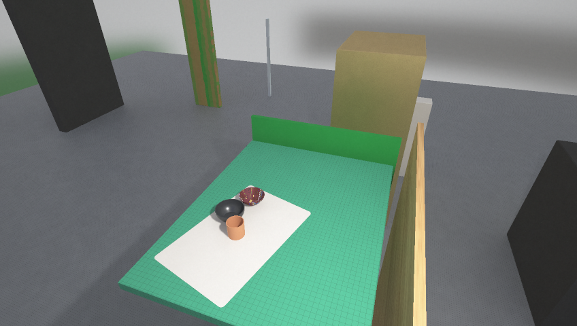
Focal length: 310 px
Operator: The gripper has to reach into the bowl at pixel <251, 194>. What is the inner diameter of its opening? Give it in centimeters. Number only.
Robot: 8
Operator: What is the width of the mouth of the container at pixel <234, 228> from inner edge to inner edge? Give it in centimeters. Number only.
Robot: 5
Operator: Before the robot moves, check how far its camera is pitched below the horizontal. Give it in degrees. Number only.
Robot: 33
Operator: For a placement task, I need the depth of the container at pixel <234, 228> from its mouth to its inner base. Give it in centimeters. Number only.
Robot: 4
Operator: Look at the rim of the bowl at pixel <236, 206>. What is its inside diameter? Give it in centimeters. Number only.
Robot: 9
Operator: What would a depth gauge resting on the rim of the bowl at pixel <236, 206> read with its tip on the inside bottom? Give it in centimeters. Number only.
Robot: 4
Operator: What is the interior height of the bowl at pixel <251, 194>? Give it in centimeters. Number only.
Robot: 3
